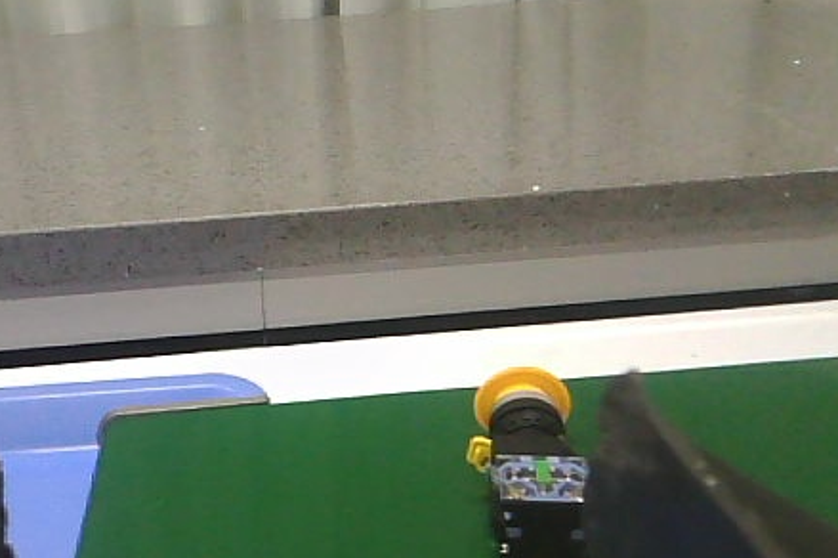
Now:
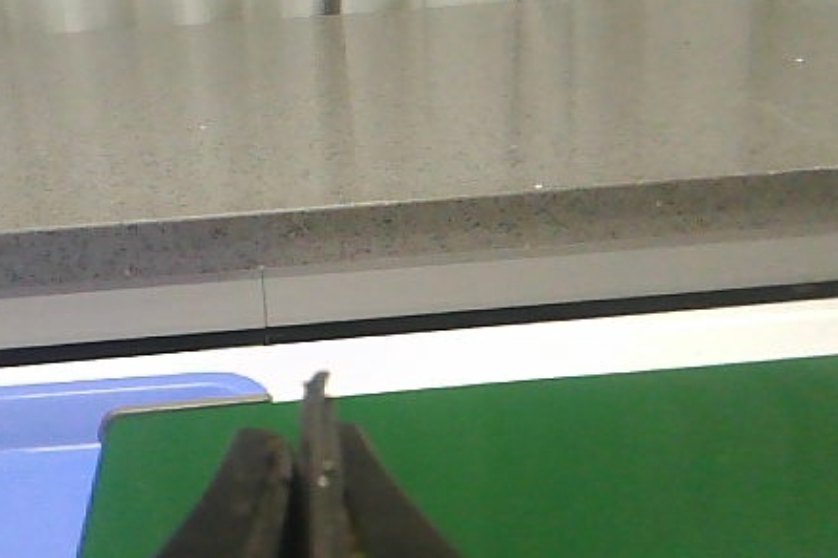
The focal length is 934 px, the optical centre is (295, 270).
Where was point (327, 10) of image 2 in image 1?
[326, 12]
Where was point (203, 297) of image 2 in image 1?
[201, 298]
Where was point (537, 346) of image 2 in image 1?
[535, 348]
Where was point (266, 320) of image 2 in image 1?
[264, 321]
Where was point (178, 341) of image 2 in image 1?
[177, 342]
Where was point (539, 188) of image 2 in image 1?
[536, 190]
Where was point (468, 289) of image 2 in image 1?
[466, 291]
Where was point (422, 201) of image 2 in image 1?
[420, 203]
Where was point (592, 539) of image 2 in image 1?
hidden
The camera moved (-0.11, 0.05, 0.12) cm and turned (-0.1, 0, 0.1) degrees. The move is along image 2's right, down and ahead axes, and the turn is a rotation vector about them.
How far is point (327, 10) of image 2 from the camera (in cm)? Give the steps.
Match in image 1: (326, 12)
Lens distortion: small
Corrected for the turn = (326, 12) rotated by (0.1, 0, -0.1) degrees = (326, 10)
Shift in x = 326 − 327 = -1 px, too small to triangulate
Depth ≈ 116.4 cm
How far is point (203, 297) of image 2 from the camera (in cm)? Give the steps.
Match in image 1: (201, 298)
Lens distortion: small
Corrected for the turn = (201, 298) rotated by (0.1, 0, -0.1) degrees = (201, 297)
Shift in x = 201 − 203 = -2 px, too small to triangulate
Depth ≈ 60.3 cm
